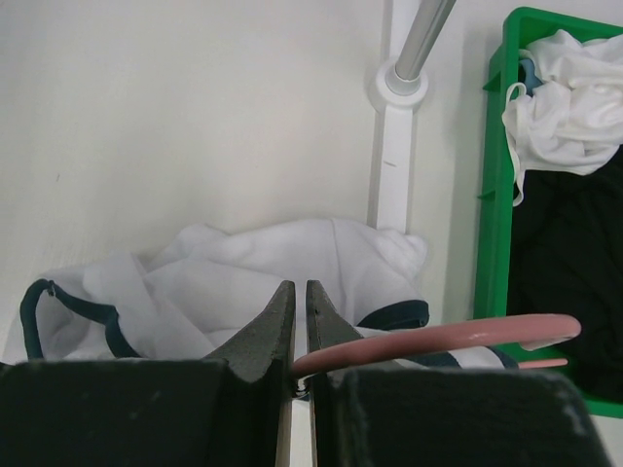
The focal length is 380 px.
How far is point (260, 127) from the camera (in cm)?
38.9
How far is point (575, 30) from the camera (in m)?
0.38
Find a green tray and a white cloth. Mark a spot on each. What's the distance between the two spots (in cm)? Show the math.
Green tray: at (527, 24), depth ≈ 37.7 cm
White cloth: at (566, 128), depth ≈ 34.5 cm
Offset across the image ≈ 11.5 cm
Depth offset = 37.7 − 34.5 = 3.2 cm
Straight-line distance = √(offset across the image² + depth offset²) = √(11.5² + 3.2²) = 11.9 cm
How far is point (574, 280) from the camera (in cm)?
34.3
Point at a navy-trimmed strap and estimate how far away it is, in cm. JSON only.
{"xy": [104, 315], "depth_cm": 31.0}
